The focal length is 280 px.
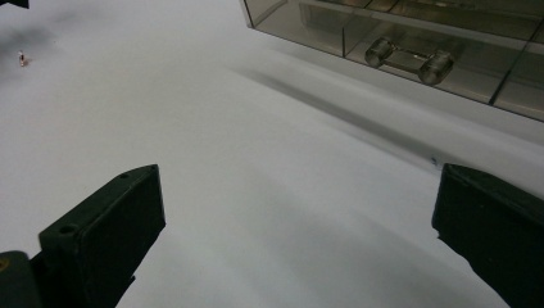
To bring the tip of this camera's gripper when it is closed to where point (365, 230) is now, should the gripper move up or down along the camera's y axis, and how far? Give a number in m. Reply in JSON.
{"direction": "down", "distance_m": 0.029}

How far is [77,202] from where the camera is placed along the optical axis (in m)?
0.168

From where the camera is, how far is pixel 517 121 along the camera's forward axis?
0.483 ft

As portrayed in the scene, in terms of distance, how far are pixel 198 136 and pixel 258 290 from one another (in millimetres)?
105

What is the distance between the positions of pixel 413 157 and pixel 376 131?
0.082 ft

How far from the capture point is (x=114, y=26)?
0.324m

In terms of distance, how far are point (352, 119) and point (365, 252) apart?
8.0cm

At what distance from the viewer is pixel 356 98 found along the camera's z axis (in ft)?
0.589

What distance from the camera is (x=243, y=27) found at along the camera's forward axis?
26.4 centimetres

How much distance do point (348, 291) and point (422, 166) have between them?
74 millimetres

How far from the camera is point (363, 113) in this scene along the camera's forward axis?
17.1 cm

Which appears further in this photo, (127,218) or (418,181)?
(418,181)

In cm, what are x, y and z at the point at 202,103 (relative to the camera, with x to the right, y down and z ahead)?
(-5.1, -3.7, 20.6)

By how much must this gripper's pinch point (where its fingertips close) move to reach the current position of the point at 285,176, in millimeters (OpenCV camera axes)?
(-1, 6, 41)

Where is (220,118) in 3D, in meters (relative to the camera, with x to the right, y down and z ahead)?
(-0.035, -0.024, 0.192)

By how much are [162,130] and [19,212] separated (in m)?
0.100

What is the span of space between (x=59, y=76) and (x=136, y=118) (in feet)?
0.445

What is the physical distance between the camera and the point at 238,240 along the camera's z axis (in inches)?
5.34

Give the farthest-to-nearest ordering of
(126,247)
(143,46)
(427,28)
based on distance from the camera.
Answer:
(143,46), (427,28), (126,247)

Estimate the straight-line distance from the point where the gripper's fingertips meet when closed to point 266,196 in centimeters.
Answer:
4.0

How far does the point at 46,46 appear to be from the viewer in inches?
12.79

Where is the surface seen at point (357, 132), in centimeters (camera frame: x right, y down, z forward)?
(5.0, -1.2, 16.2)

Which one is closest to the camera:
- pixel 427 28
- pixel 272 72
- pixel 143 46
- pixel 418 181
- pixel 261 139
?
pixel 427 28

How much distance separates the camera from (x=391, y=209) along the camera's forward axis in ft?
0.429

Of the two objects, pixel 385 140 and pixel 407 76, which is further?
pixel 385 140

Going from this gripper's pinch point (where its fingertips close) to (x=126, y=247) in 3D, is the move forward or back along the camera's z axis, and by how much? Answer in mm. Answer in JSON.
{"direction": "back", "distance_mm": 44}

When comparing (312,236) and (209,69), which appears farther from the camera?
(209,69)
